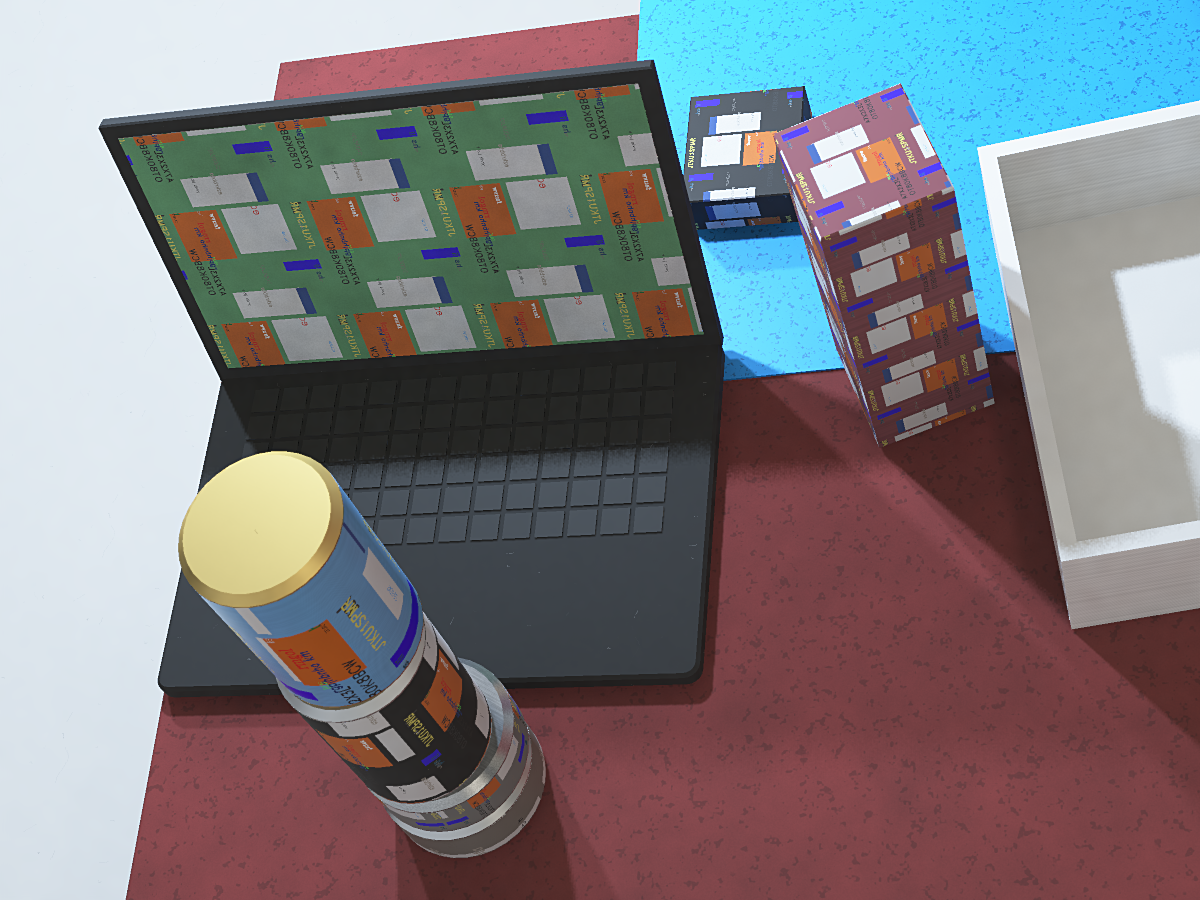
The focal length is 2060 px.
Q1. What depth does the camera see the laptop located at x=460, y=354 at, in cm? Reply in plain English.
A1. It's roughly 122.2 cm from the lens.

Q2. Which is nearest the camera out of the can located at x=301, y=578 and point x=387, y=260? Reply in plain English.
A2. The can located at x=301, y=578 is nearer.

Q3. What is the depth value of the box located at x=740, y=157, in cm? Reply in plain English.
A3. Estimated at 123.0 cm.

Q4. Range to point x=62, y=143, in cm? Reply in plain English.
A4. Point x=62, y=143 sits about 252.1 cm away.

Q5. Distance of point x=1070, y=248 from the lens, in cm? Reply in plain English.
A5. About 116.7 cm from the camera.

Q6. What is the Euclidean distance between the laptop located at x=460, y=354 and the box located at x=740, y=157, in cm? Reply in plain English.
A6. I'd say 20.4 cm.

